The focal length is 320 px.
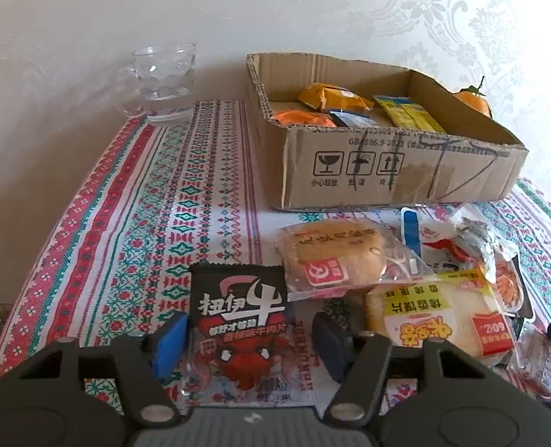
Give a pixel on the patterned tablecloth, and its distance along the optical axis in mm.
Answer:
(152, 220), 223 mm

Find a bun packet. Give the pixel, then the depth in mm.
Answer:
(334, 255), 156 mm

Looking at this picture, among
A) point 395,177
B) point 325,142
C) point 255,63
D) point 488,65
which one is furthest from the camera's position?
point 488,65

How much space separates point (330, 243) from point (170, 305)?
94mm

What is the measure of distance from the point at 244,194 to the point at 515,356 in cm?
23.4

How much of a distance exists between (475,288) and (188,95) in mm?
371

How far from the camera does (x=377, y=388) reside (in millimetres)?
66

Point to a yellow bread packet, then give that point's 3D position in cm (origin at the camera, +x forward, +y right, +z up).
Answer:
[438, 320], at (14.2, 8.3, -4.7)

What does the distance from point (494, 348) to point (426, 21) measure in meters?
0.476

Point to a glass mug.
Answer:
(165, 82)

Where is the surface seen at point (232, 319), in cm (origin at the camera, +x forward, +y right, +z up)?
(12.9, -1.8, -4.0)

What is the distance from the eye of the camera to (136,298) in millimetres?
172

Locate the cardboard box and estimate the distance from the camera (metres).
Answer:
(386, 168), 0.226 metres

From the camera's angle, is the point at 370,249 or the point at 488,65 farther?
the point at 488,65

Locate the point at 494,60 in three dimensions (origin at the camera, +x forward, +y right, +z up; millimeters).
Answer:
(430, 402, 300)

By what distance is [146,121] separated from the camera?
1.277ft

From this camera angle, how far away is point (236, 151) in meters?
0.319

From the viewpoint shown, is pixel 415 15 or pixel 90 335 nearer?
pixel 90 335

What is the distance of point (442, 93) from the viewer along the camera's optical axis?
1.186ft

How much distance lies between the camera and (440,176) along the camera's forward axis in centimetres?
23.9

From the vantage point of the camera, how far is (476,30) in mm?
397

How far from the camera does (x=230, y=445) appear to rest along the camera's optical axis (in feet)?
0.162
